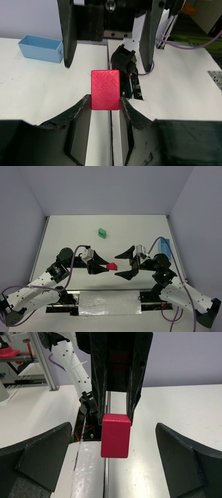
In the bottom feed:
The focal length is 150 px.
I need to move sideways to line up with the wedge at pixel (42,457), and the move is 4 cm to the left.
